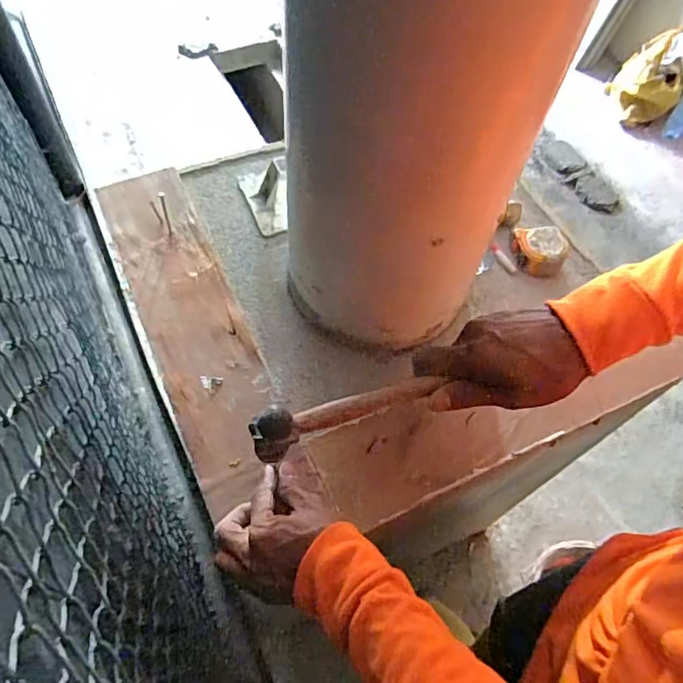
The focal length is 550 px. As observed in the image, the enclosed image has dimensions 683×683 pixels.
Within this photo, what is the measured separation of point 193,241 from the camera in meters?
0.685

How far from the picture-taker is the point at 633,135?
2.022 metres

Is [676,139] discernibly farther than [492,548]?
Yes

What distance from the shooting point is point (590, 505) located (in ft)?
4.598

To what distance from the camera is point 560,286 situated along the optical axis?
2.341 feet

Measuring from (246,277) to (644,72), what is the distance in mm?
2024

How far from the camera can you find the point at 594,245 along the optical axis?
5.981 feet

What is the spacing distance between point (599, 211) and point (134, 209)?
1.676 meters

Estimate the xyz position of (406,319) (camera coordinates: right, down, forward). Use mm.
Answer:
(73, -25, 611)

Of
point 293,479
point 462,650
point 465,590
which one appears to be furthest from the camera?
point 465,590

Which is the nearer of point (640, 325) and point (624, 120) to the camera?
point (640, 325)

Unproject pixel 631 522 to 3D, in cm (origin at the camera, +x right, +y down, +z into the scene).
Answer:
(72.6, 45.4, 137.9)

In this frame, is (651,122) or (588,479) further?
(651,122)

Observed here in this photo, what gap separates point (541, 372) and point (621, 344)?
0.059m

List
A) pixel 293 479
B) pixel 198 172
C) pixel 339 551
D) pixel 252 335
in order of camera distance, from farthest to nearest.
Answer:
pixel 198 172, pixel 252 335, pixel 293 479, pixel 339 551

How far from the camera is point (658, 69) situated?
1.971 m

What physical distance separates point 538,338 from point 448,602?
109.4 centimetres

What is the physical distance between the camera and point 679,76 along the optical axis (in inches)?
76.14

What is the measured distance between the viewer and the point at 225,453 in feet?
1.806

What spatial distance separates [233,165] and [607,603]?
0.670m

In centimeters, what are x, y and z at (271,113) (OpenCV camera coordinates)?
(-30.4, -98.1, 236.9)

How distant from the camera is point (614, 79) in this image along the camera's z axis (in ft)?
6.816

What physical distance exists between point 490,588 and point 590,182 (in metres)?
1.406
